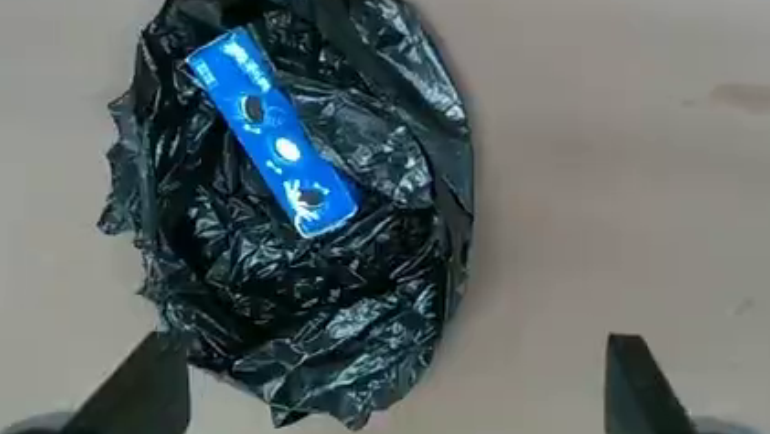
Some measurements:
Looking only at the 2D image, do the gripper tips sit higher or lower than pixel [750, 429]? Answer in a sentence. In the 2D image, the gripper tips appear higher than pixel [750, 429].
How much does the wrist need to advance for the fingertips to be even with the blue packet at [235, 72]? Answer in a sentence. The gripper's remaining advance to be level with the blue packet at [235, 72] is 15.8in.
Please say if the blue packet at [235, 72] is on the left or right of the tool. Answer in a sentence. Relative to my fingers, the blue packet at [235, 72] is on my left.
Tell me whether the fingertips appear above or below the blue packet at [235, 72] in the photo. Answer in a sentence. In the photo, the fingertips are below the blue packet at [235, 72].
